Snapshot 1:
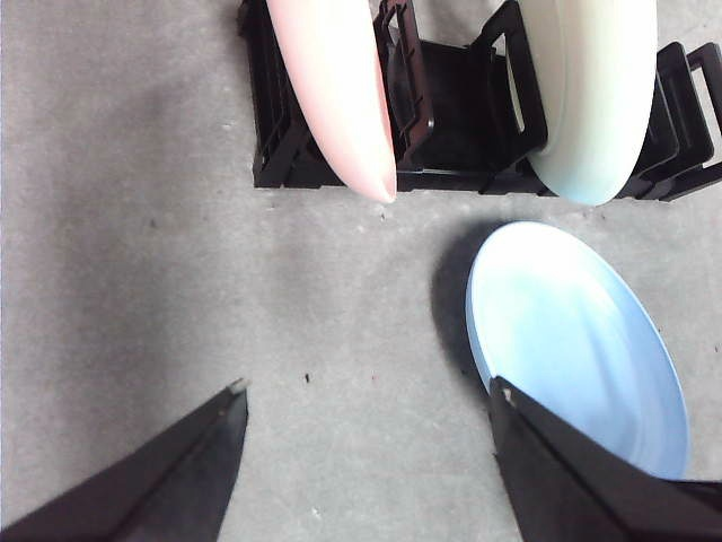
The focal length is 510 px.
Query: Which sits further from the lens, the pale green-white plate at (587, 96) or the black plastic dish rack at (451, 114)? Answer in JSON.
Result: {"answer": "black plastic dish rack"}
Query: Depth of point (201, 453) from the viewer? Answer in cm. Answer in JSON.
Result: {"answer_cm": 9.5}
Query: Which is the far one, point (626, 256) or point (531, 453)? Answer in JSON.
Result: {"answer": "point (626, 256)"}
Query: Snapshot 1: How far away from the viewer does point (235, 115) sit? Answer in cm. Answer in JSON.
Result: {"answer_cm": 32.3}
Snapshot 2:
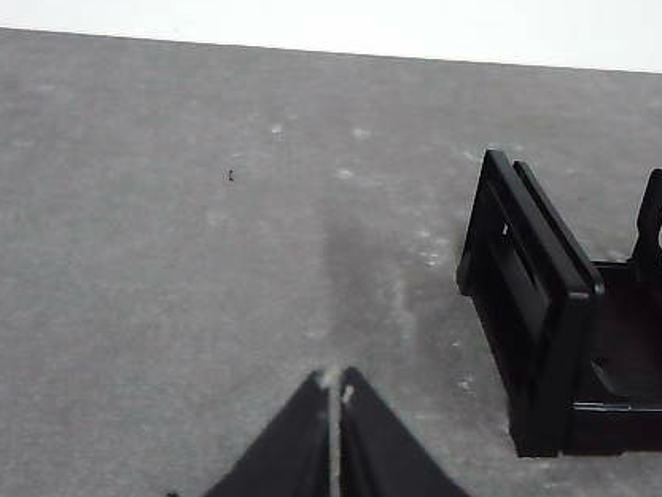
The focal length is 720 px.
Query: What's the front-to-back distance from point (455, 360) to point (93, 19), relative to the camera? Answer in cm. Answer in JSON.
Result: {"answer_cm": 34.8}
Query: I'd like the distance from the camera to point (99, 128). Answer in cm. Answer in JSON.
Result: {"answer_cm": 51.2}
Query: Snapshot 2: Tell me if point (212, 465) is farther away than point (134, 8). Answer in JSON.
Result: {"answer": false}
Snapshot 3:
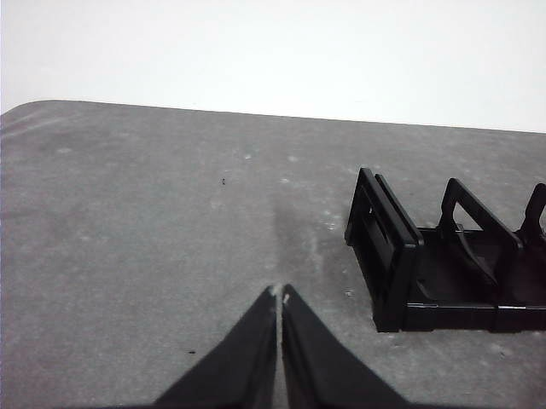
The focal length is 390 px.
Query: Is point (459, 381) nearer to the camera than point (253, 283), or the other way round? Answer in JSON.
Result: {"answer": "point (459, 381)"}
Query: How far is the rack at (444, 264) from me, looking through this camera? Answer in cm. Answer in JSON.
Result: {"answer_cm": 35.2}
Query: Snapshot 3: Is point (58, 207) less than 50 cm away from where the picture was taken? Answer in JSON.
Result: {"answer": true}
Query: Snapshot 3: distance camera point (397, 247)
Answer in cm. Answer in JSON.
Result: {"answer_cm": 25.7}
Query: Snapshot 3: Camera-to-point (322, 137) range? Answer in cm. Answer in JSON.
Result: {"answer_cm": 63.3}
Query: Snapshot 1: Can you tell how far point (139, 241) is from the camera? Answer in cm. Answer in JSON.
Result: {"answer_cm": 28.0}
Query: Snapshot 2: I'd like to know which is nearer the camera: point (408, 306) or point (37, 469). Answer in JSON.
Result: {"answer": "point (37, 469)"}
